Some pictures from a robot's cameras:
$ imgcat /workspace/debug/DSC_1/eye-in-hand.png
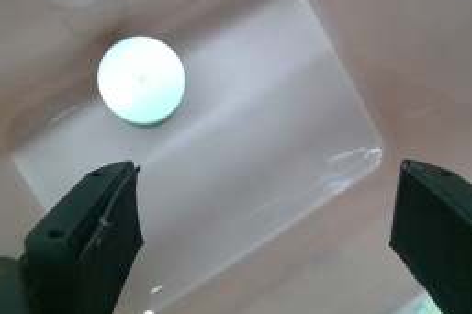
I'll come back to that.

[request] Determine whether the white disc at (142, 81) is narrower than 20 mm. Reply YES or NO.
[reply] NO
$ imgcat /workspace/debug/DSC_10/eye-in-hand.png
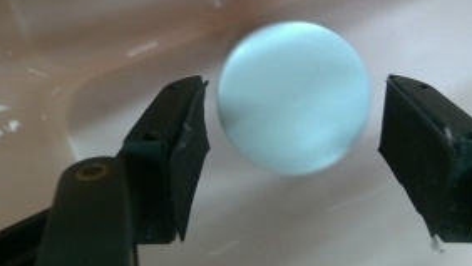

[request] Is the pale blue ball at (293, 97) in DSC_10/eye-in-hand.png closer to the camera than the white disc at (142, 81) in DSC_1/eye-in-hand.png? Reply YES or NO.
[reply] YES
